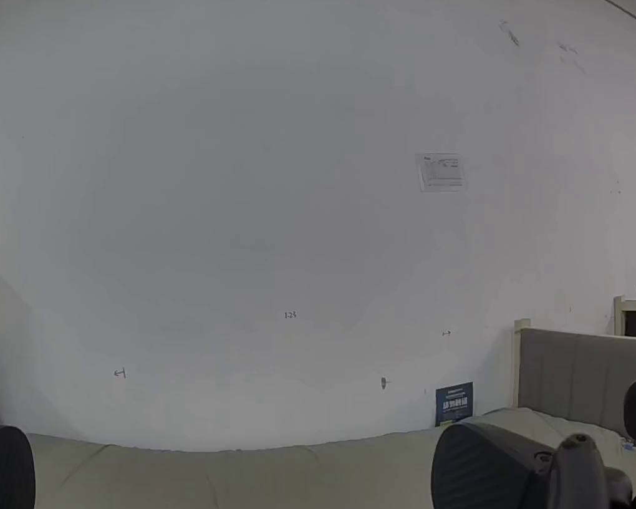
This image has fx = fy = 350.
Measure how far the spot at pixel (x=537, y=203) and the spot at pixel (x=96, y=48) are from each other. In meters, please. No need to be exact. 2.18 meters
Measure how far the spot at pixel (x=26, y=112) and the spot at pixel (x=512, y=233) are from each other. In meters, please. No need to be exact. 2.27 meters
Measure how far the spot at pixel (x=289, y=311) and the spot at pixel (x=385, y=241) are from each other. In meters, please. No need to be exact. 0.45 meters
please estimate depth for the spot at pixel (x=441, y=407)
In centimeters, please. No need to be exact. 130 centimeters
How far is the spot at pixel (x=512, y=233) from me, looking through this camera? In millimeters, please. 1444 millimeters
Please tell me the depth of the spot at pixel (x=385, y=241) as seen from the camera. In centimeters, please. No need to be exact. 134 centimeters
